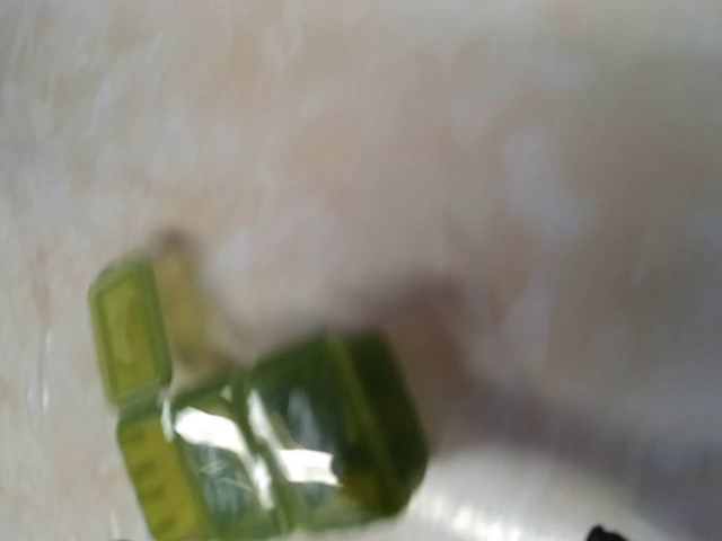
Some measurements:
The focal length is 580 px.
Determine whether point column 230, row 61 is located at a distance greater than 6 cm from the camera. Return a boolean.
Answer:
true
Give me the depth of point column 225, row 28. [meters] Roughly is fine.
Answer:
0.16 m
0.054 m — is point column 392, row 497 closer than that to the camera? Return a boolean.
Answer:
false
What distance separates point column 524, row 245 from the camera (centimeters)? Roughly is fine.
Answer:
12 cm
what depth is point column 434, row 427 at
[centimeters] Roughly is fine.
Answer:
13 cm
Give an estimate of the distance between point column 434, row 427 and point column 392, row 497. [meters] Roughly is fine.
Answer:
0.02 m
